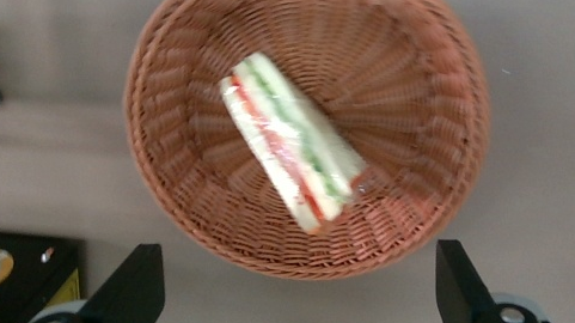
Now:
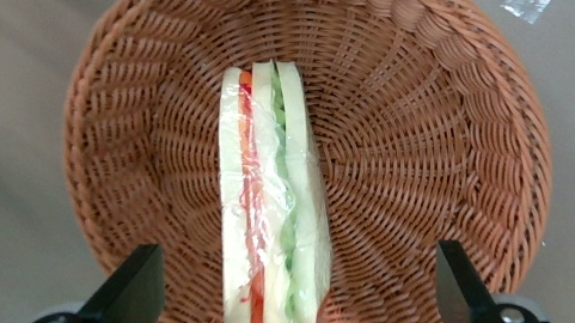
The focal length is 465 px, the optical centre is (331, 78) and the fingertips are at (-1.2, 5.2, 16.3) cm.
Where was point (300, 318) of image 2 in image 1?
[339, 192]
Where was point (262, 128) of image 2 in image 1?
[261, 101]
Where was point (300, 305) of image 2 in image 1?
[336, 186]
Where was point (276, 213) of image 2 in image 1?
[293, 143]
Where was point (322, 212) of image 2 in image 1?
[327, 130]
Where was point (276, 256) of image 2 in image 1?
[305, 166]
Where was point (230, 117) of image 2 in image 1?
[236, 107]
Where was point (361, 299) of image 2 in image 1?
[407, 184]
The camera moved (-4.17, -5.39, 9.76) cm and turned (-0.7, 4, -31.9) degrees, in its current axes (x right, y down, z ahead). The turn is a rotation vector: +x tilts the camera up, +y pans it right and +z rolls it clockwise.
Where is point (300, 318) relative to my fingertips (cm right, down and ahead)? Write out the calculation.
In image 1: (339, 192)
Lens distortion: small
Corrected for the turn = (339, 192) rotated by (0.7, -4, 31.9) degrees = (248, 165)
Parallax in y = 165 − 318 = -153 px
Pixels from centre = 165 − 78 = 87 px
Depth = (focal length × move down − pixels from centre × move ahead) / parallax = (465 × (-5.39) − 87 × 9.76) / (-153) = (-2506.35 − 849.12) / (-153) = -3355.47 / (-153) = 21.9 cm
Right of the camera = (x − centre x) × depth / focal length = (300 − 331) × 21.9 / 465 = -1.5 cm
Down from the camera = (y − centre y) × depth / focal length = (318 − 78) × 21.9 / 465 = 11.3 cm
From the fingertips = (right, down, depth) − fingertips = (-1.5, 11.3, 21.9) − (-1.2, 5.2, 16.3) = (-0.3, 6.1, 5.6) cm
Would the fingertips close on that exact spot? no
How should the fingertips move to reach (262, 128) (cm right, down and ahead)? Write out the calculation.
In image 1: (261, 101)
Lens distortion: small
Corrected for the turn = (261, 101) rotated by (0.7, -4, 31.9) degrees = (229, 46)
Parallax in y = 46 − 128 = -82 px
Pixels from centre = 46 − 78 = -32 px
Depth = (focal length × move down − pixels from centre × move ahead) / parallax = (465 × (-5.39) − (-32) × 9.76) / (-82) = (-2506.35 − (-312.32)) / (-82) = -2194.03 / (-82) = 26.8 cm
Right of the camera = (x − centre x) × depth / focal length = (262 − 331) × 26.8 / 465 = -4.0 cm
Down from the camera = (y − centre y) × depth / focal length = (128 − 78) × 26.8 / 465 = 2.9 cm
From the fingertips = (right, down, depth) − fingertips = (-4.0, 2.9, 26.8) − (-1.2, 5.2, 16.3) = (-2.8, -2.3, 10.5) cm
Would the fingertips close on that exact spot? no
